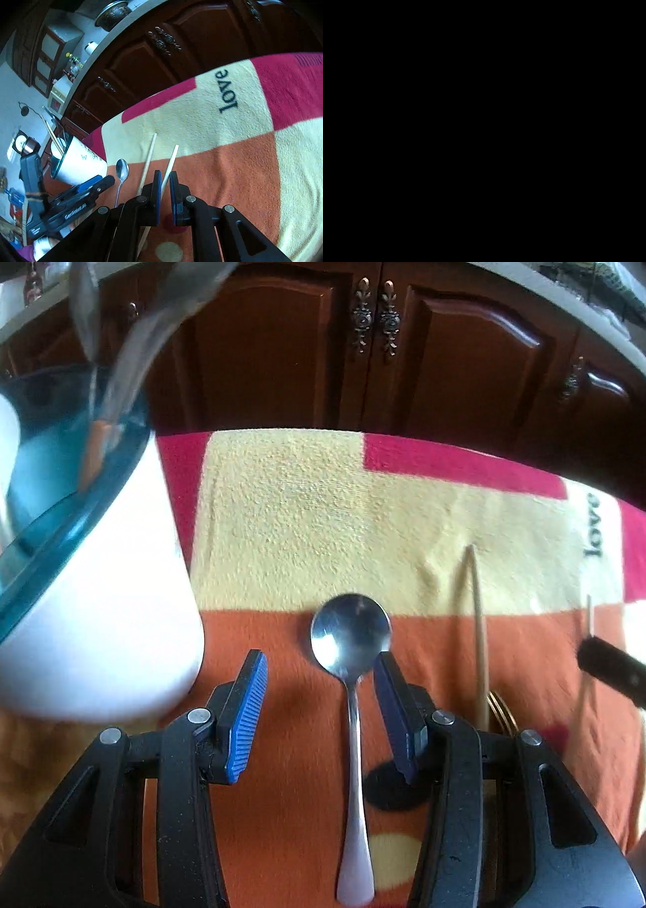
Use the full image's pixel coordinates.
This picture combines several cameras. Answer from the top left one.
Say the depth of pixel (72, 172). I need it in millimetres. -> The depth is 204 mm.
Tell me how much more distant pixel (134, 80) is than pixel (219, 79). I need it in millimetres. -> 459 mm.
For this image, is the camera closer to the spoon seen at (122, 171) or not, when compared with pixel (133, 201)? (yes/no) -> No
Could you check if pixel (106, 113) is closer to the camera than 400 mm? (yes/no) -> No
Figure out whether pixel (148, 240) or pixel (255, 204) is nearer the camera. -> Looks like pixel (255, 204).
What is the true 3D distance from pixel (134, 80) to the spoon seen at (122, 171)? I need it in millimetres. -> Roughly 543 mm.
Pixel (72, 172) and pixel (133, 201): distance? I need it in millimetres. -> I get 212 mm.
